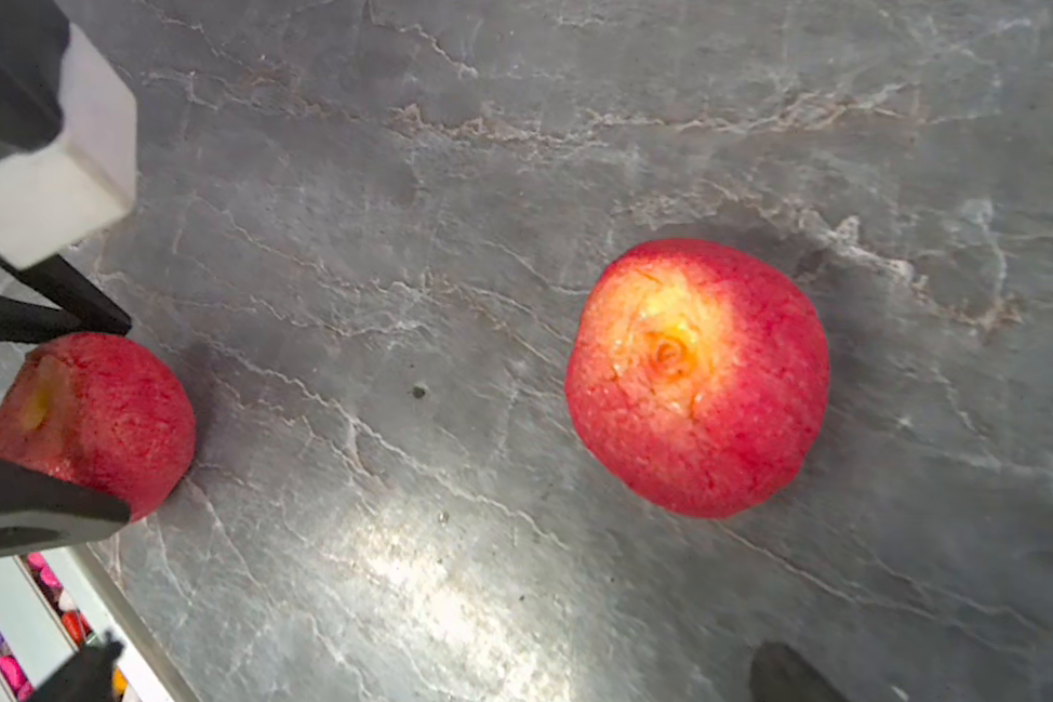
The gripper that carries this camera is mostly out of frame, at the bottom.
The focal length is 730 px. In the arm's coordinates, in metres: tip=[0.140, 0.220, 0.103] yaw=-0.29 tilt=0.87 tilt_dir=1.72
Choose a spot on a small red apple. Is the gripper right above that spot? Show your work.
Small red apple: at (696, 380)
Going straight down, the gripper lands at: (592, 604)
Error right in the image ≈ 0.033 m
Error up in the image ≈ 0.041 m
Image right, in the arm's axes = (cos(yaw), sin(yaw)) = (cos(-0.29), sin(-0.29)) = (0.958, -0.286)
Image up, in the arm's axes = (-sin(yaw), cos(yaw)) = (0.286, 0.958)
Move = error right × image right + error up × image up = 0.033 × (0.958, -0.286) + 0.041 × (0.286, 0.958) = (0.043, 0.030) m
Goal = tip + move = (0.140, 0.220) + (0.043, 0.030) = (0.183, 0.250) m
Distance to move = √(0.043² + 0.030²) = 0.052 m
Lined up (within 0.02 m)? 0.052 ≥ 0.02, so no
